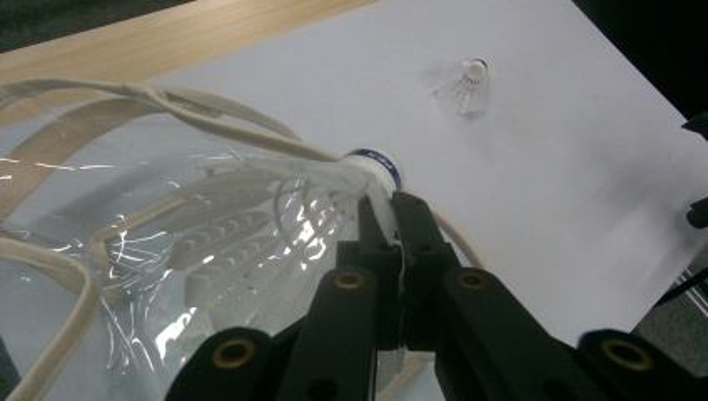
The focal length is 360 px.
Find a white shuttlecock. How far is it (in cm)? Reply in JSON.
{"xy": [463, 92], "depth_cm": 45.6}
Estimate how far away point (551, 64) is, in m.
0.51
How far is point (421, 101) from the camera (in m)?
0.44
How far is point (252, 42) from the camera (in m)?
0.41
